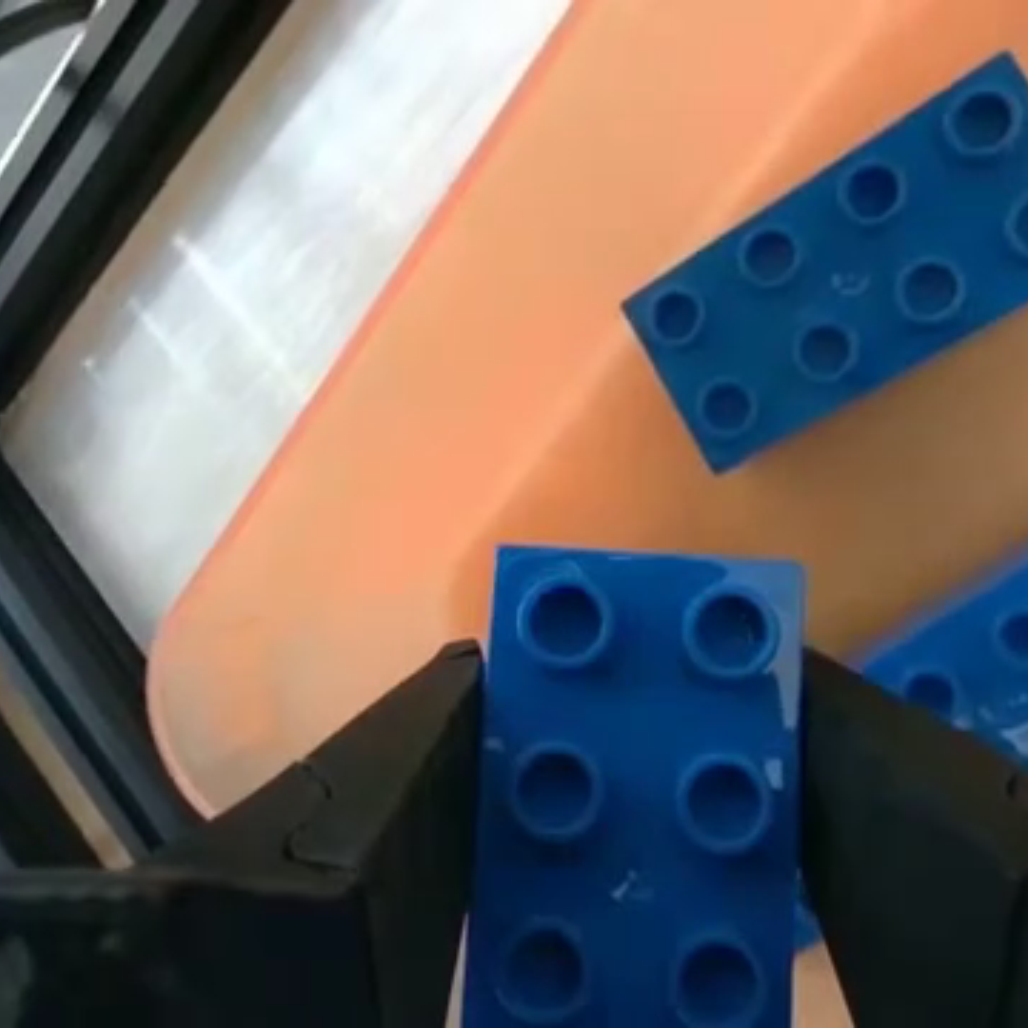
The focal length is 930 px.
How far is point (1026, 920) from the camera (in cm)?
6.0
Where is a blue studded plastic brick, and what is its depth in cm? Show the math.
Location: (872, 264)
Edge pixels: (814, 174), (922, 363)
Span in pixels = sqrt((922 - 814)^2 + (363 - 174)^2) = 218 px
Real span ≈ 3.1 cm
Distance from the camera = focal length * real span / span in pixels = 930 * 3.1 / 218 = 13.2 cm
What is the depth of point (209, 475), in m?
0.217
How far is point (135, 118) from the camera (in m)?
0.200
